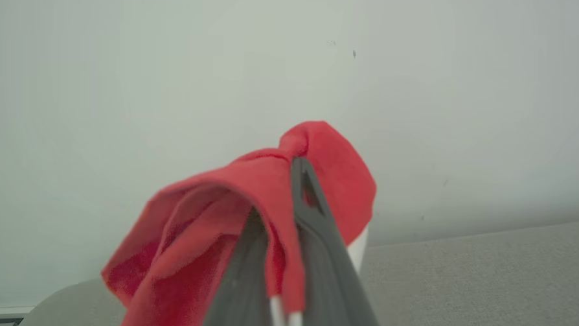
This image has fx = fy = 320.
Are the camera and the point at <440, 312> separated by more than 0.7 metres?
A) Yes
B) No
B
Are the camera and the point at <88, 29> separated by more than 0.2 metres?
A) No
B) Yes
B
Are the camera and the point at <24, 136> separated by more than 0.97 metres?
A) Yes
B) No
B
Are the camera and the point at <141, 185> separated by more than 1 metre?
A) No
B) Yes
A
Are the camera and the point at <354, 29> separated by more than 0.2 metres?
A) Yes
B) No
A
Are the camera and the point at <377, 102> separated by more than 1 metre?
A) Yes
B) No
B
